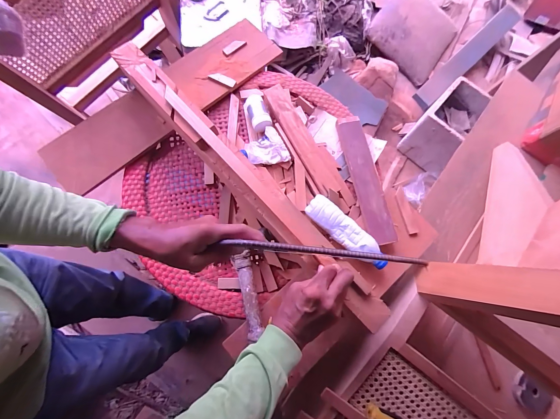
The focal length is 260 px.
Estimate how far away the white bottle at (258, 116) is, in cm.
61.2
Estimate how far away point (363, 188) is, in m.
0.583
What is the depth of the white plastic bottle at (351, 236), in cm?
54.4
